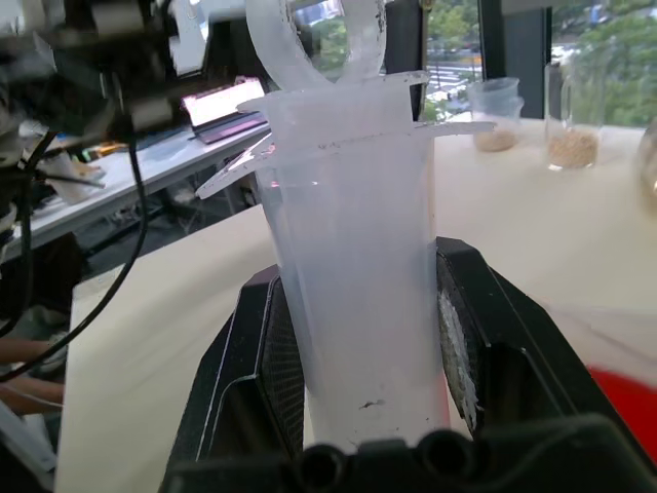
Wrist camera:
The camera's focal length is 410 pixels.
The point at (543,315) lies at roughly 6.4 centimetres from the camera.
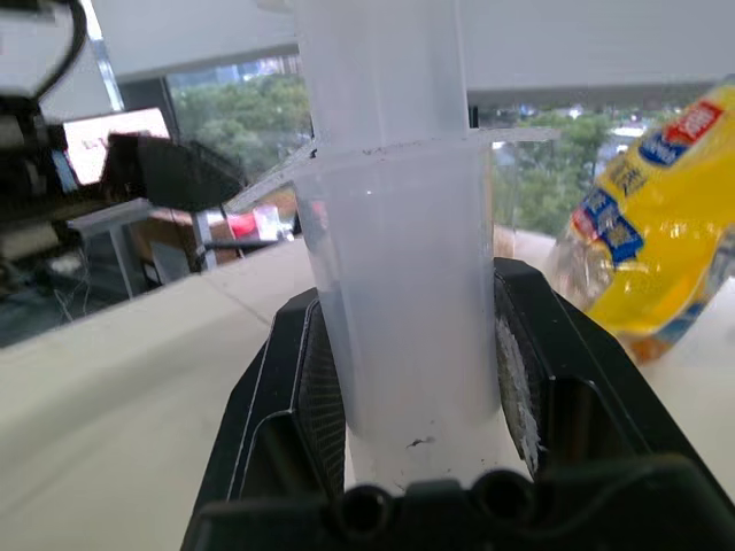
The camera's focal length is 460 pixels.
The point at (464,152) lies at roughly 7.1 centimetres from the camera.
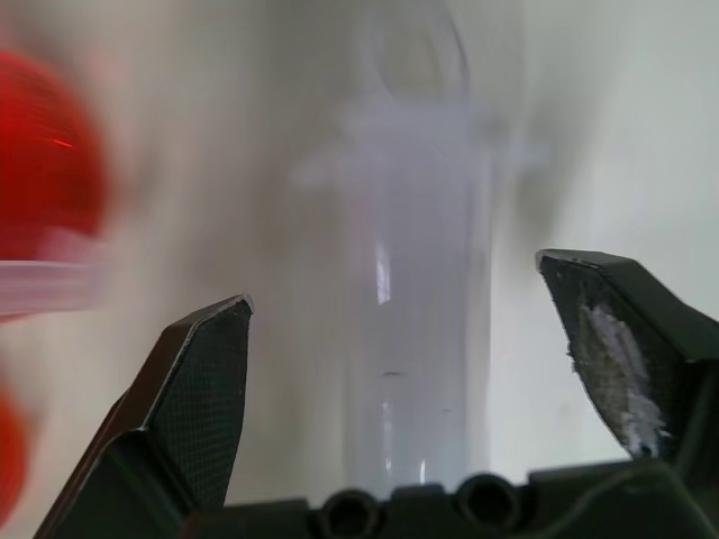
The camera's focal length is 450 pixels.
The point at (516,506) lies at roughly 5.5 centimetres from the camera.
